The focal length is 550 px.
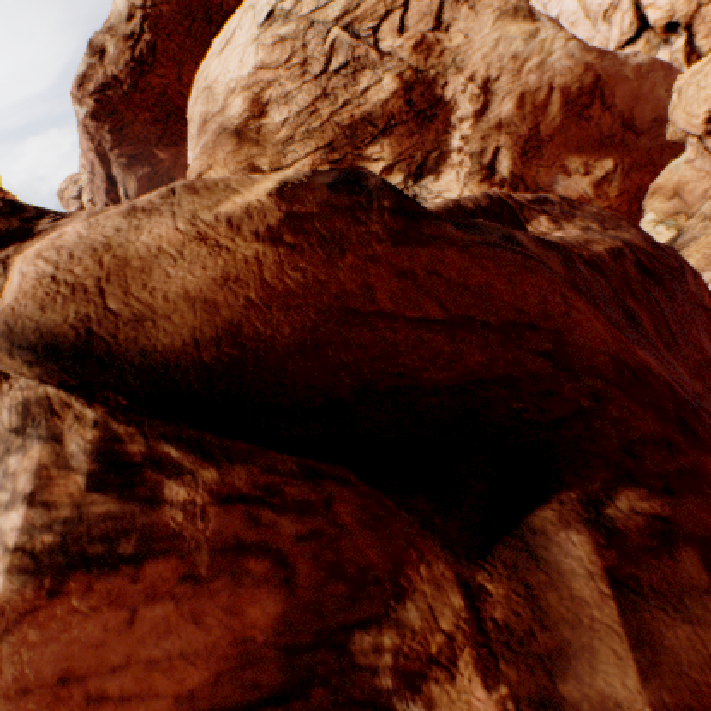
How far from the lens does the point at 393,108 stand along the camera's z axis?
1151 inches

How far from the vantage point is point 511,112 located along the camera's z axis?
28537mm

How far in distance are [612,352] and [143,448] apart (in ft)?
15.3

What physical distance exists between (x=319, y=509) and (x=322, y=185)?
3.02 meters

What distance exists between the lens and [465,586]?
175 inches

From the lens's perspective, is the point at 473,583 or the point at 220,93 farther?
the point at 220,93

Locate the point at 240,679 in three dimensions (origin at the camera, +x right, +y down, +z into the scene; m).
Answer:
(-0.84, 2.35, 3.82)

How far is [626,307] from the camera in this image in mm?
8183

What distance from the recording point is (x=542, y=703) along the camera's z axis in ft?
13.0

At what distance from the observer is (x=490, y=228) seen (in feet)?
24.6

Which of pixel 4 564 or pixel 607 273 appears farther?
pixel 607 273

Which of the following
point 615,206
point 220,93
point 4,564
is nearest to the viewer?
point 4,564

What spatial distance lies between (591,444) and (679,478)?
88 cm

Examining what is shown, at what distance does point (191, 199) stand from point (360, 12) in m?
31.7

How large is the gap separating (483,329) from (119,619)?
12.9 ft

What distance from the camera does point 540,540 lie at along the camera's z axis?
4568 millimetres

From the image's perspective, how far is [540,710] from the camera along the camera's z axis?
3938mm

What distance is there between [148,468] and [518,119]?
2901 centimetres

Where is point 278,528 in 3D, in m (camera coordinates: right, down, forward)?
(-0.64, 1.42, 4.39)

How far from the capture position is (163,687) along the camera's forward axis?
3.59 m

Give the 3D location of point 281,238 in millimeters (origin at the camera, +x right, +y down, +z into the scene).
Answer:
(-692, -1065, 5067)

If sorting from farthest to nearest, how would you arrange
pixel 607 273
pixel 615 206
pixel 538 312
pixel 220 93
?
1. pixel 220 93
2. pixel 615 206
3. pixel 607 273
4. pixel 538 312
